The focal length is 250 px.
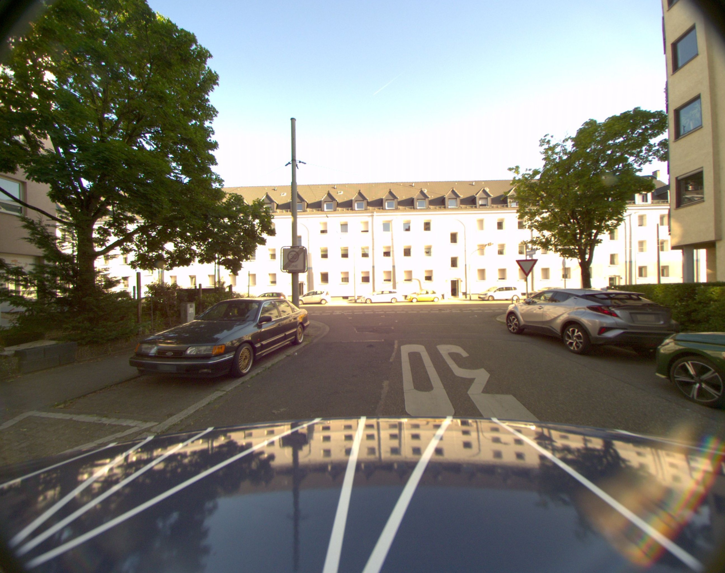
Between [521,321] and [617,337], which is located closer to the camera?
[617,337]

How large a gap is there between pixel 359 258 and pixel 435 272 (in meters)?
9.49

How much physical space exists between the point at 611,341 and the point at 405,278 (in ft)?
86.7

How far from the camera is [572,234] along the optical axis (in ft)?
44.8

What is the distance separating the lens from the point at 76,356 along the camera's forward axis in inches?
212

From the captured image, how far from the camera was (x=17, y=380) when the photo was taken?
4.46 metres

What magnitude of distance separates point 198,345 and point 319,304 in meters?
24.3

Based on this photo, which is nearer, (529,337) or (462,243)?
(529,337)

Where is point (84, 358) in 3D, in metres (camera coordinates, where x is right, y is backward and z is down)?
(-6.03, -5.49, 1.49)

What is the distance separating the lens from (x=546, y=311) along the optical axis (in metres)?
6.89

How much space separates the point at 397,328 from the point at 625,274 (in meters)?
36.6

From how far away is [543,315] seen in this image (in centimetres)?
702

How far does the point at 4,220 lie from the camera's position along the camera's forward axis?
1009cm

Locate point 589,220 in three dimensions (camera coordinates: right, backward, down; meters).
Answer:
(11.59, -13.09, -3.55)

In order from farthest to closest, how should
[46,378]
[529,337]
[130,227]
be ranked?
[130,227] → [529,337] → [46,378]

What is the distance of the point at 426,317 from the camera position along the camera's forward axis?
45.9 feet

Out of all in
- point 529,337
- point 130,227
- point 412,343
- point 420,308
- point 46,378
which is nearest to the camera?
point 46,378

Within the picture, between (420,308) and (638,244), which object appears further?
(638,244)

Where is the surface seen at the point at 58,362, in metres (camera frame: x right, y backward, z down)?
(-6.01, -5.01, 1.43)

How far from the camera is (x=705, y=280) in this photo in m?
11.3

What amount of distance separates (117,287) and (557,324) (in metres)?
10.6

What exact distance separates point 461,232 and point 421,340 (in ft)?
87.0

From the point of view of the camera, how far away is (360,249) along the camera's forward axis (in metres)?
31.2
